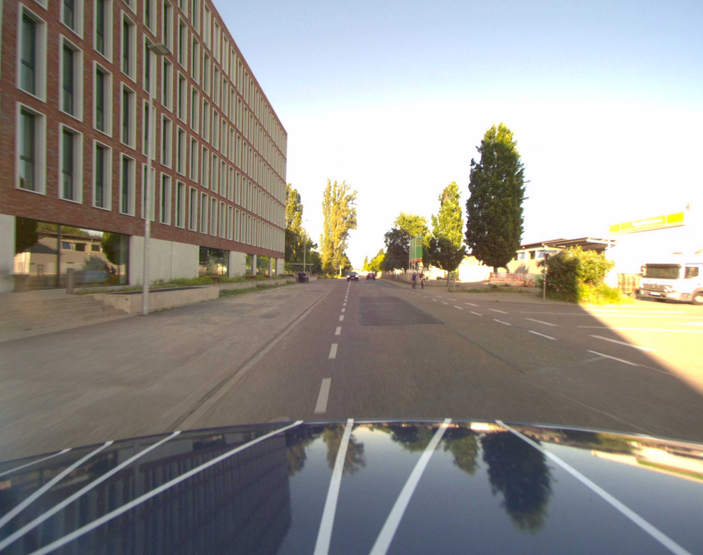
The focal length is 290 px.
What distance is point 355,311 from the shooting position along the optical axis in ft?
38.6

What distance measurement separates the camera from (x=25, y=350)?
5.72m

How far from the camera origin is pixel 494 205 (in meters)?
23.7

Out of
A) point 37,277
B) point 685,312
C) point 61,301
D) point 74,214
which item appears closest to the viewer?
point 61,301

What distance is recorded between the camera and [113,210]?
13.6m

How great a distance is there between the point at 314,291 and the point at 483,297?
515 inches

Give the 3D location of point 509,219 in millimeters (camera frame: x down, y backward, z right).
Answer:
(-4844, -23983, 13204)

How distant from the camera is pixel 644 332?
31.1 feet

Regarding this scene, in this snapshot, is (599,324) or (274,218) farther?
(274,218)

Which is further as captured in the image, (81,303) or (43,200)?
(43,200)

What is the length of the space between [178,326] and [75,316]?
2.78 metres

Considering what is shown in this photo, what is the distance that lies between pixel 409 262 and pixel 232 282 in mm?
34432

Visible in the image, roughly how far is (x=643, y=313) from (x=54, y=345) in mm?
23195

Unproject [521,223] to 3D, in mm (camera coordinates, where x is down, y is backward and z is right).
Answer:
(-4588, -24761, 14659)

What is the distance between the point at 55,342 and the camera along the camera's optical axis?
250 inches

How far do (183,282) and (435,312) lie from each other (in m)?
13.4

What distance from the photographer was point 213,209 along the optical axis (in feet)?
74.2

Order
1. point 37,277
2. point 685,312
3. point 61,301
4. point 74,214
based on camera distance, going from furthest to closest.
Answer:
point 685,312
point 37,277
point 74,214
point 61,301

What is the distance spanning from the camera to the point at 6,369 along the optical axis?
4673 millimetres

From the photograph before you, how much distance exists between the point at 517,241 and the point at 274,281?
22.1 m

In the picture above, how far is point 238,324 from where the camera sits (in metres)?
8.83

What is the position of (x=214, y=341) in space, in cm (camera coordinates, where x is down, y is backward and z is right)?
(151, -688, -326)

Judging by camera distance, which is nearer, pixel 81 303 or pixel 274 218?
pixel 81 303
